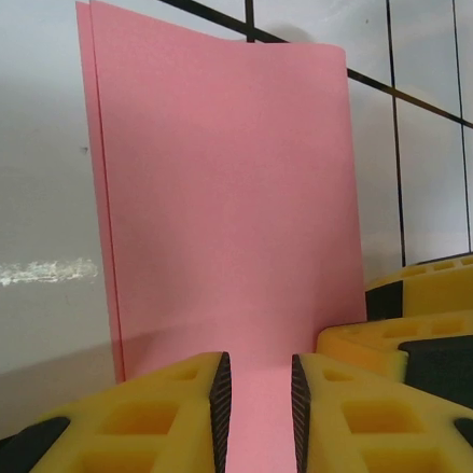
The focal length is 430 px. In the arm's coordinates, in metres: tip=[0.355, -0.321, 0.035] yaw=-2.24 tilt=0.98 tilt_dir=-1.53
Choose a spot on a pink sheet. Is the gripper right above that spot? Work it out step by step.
Pink sheet: pixel (222, 147)
Spot straight below the gripper: (189, 356)
Gap right in the image: about 0.009 m
Gap up in the image: about 0.057 m
Image right, in the arm's axes = (cos(yaw), sin(yaw)) = (cos(-2.24), sin(-2.24)) = (-0.620, -0.784)
Image up, in the arm's axes = (-sin(yaw), cos(yaw)) = (0.784, -0.620)
Move = gap right * image right + gap up * image up = 0.009 * (-0.620, -0.784) + 0.057 * (0.784, -0.620) = (0.039, -0.042) m
Target = tip + move = (0.355, -0.321) + (0.039, -0.042) = (0.394, -0.363) m
Distance to move = sqrt(0.039^2 + (-0.042)^2) = 0.057 m
Lined up (within 0.02 m)? 0.057 >= 0.02, so no
